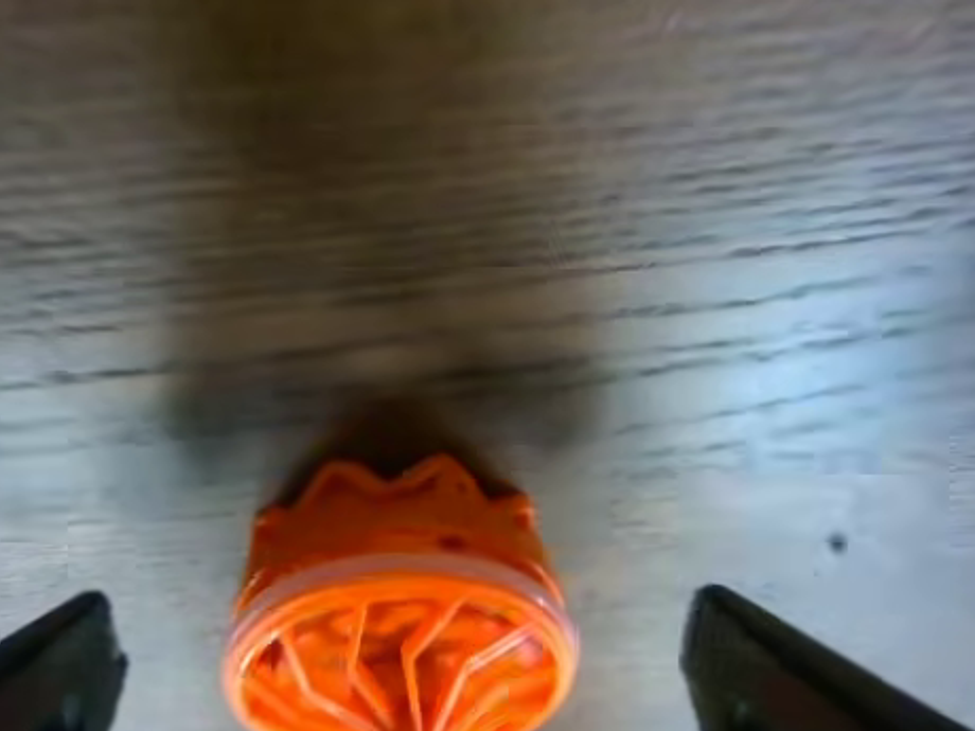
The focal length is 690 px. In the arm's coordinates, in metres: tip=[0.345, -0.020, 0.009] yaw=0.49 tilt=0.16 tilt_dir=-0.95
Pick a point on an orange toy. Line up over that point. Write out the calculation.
Orange toy: pixel (397, 632)
Where the gripper would land: (402, 626)
Error right in the picture ≈ -0.001 m
Error up in the picture ≈ 0.005 m
Picture right, in the arm's axes = (cos(yaw), sin(yaw)) = (cos(0.49), sin(0.49)) = (0.882, 0.471)
Picture up, in the arm's axes = (-sin(yaw), cos(yaw)) = (-0.471, 0.882)
Move = error right × picture right + error up × picture up = -0.001 × (0.882, 0.471) + 0.005 × (-0.471, 0.882) = (-0.003, 0.004) m
Goal = tip + move = (0.345, -0.020) + (-0.003, 0.004) = (0.342, -0.016) m
Length of the move = √((-0.003)² + 0.004²) = 0.005 m
Lined up to begin with (within 0.02 m)? 0.005 < 0.02, so yes
